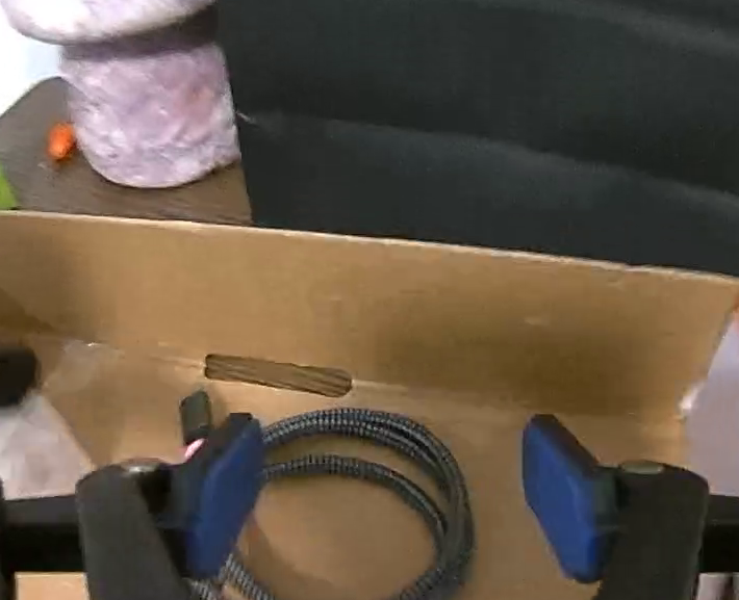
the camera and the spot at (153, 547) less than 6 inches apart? yep
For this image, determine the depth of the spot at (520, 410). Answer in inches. 10.7 inches
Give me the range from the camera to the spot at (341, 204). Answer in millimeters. 325 millimeters
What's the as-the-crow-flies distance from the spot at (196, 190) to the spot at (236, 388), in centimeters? 13.3 centimeters
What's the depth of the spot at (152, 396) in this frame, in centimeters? 29.1 centimeters
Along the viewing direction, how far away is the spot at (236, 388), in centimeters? 28.9 centimeters
